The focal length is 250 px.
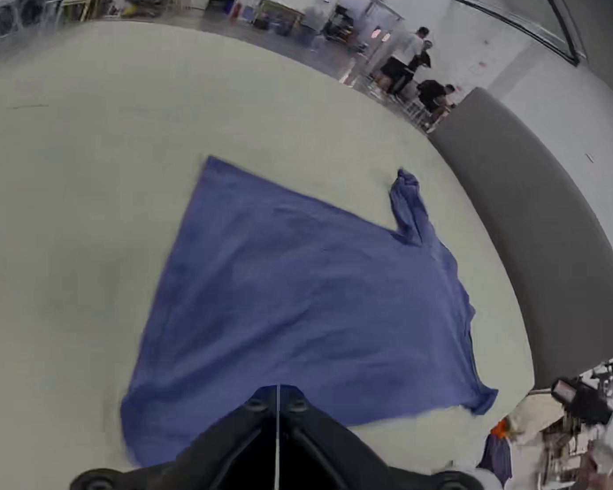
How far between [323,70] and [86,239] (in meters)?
4.606

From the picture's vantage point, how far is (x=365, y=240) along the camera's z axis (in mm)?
408

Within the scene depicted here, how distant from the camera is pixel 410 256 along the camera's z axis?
0.456 metres

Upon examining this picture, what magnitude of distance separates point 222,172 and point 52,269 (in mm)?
249

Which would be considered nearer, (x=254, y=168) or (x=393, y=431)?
(x=393, y=431)

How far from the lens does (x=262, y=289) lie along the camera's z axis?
26.9cm

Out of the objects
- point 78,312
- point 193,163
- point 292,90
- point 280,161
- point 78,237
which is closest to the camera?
point 78,312

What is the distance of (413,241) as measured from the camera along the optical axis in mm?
486

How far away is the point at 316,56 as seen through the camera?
14.380 ft

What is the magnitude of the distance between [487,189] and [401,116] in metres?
4.266

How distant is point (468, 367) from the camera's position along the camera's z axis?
0.394m

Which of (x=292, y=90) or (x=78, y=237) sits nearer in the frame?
(x=78, y=237)

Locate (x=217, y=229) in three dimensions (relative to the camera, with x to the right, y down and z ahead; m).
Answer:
(-0.103, -0.019, 0.281)

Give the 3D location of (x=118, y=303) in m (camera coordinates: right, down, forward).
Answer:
(-0.171, 0.049, 0.182)

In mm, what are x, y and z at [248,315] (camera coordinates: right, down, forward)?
(-58, 72, 243)

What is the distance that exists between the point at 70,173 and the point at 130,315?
0.701ft

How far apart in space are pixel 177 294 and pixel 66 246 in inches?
5.33

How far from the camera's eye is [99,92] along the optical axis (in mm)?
317

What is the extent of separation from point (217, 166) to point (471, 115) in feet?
4.824

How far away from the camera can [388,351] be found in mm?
269

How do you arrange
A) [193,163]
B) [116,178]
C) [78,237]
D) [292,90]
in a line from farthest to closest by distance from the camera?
[292,90]
[193,163]
[116,178]
[78,237]

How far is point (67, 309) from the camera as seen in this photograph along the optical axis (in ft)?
0.495

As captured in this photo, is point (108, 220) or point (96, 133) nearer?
point (108, 220)
